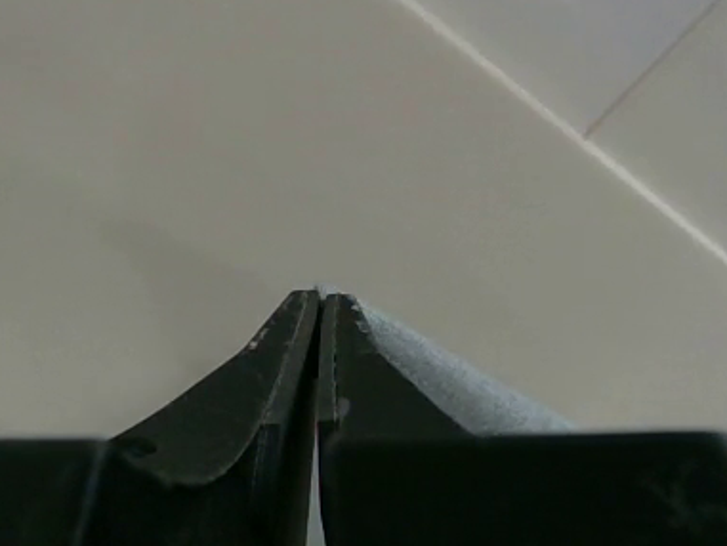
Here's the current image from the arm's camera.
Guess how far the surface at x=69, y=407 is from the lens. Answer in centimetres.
64.5 centimetres
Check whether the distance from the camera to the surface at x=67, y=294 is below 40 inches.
yes
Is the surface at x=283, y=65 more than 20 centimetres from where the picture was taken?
yes
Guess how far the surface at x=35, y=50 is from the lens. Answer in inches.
18.1 inches
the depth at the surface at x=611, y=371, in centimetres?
72.5 centimetres
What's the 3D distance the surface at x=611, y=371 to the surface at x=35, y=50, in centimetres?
57.1 centimetres
